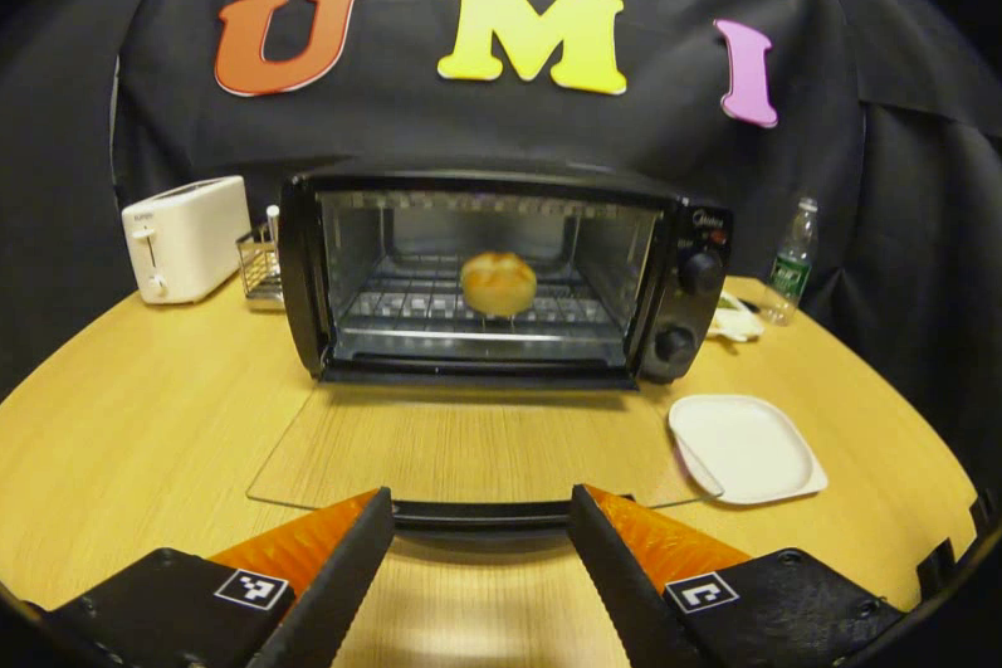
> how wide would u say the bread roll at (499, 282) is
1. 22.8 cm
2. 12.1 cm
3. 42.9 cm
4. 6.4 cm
4
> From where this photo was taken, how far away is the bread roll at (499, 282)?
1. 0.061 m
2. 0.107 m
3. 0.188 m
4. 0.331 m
4
